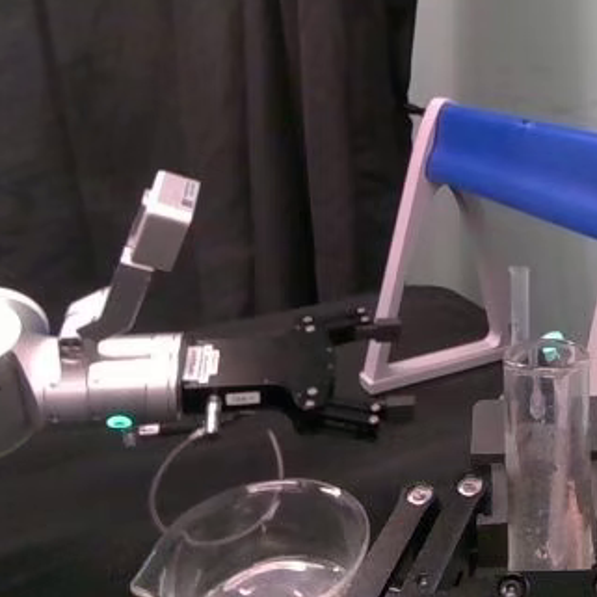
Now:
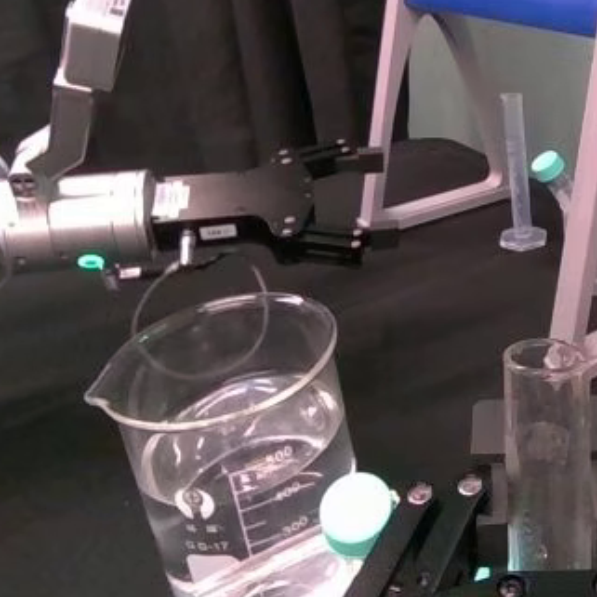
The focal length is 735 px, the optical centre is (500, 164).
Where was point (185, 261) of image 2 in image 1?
[211, 428]
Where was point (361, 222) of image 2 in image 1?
[366, 379]
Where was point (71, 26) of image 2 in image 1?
[147, 216]
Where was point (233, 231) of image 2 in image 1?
[257, 398]
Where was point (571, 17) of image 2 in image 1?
[586, 220]
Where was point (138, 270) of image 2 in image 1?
[157, 427]
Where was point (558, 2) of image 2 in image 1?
[575, 205]
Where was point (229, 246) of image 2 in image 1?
[249, 410]
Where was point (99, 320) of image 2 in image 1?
[102, 467]
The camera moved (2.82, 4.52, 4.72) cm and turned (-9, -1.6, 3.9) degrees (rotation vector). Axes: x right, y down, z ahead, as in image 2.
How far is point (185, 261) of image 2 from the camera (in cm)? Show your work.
In image 1: (211, 428)
Lens distortion: small
With the camera's turn undone = (211, 428) rotated by (9, 1.6, -3.9) degrees = (260, 319)
Parallax in x = 260 - 185 = 75 px
Pixels from centre = 260 - 500 = -240 px
Depth = (focal length × move right - pixels from centre × move ahead) / parallax = (735 × 2.82 - (-240) × 4.72) / 75 = (2072.7 - (-1132.8)) / 75 = 3205.5 / 75 = 42.7 cm
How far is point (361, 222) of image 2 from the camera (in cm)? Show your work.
In image 1: (366, 379)
Lens distortion: small
With the camera's turn undone = (366, 379) rotated by (9, 1.6, -3.9) degrees = (402, 265)
Parallax in y = 265 - 222 = 43 px
Pixels from centre = 265 - 164 = 101 px
Depth = (focal length × move down - pixels from centre × move ahead) / parallax = (735 × 4.52 - 101 × 4.72) / 43 = (3322.2 - 476.72) / 43 = 2845.48 / 43 = 66.2 cm
